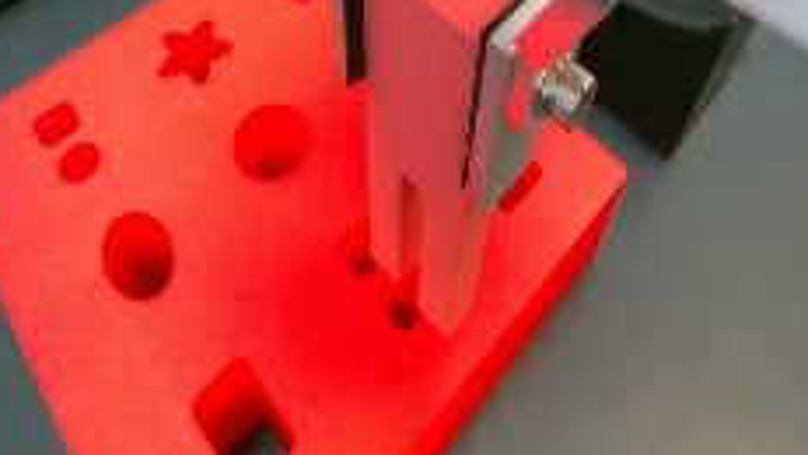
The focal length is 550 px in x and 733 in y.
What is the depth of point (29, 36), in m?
0.357
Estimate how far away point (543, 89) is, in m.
0.108
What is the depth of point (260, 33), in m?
0.285
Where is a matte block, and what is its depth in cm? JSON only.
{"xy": [208, 288], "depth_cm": 21.8}
